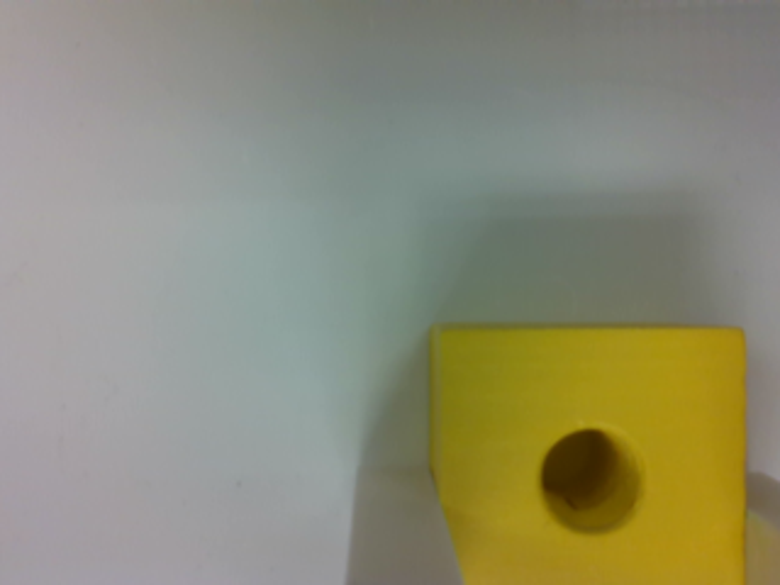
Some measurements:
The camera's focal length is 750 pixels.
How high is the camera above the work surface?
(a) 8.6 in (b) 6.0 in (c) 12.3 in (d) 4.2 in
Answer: b
